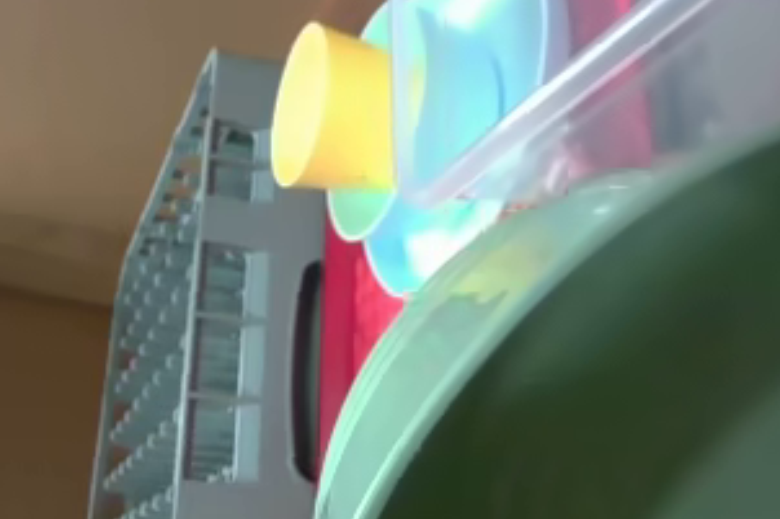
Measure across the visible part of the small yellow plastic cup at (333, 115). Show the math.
True size ≈ 6.8 cm
Edge pixels: (333, 29), (333, 187)
Size in the image = 187 − 29 = 158 px
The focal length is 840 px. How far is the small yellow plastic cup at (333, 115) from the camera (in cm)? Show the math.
Depth = focal length × true size / size in the image = 840 × 6.8 / 158 = 36.2 cm
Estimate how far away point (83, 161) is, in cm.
102.4
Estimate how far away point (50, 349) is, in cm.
119.6
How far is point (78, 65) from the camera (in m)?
0.849
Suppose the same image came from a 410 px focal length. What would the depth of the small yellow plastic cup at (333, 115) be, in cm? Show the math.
Depth = focal length × true size / size in the image = 410 × 6.8 / 158 = 17.6 cm
